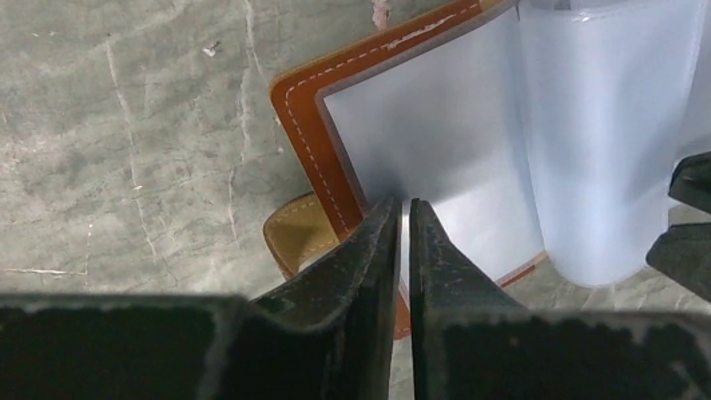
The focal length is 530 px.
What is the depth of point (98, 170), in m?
0.135
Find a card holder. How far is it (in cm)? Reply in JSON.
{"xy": [607, 72], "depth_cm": 13.4}
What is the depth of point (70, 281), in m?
0.148
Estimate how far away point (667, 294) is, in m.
0.241
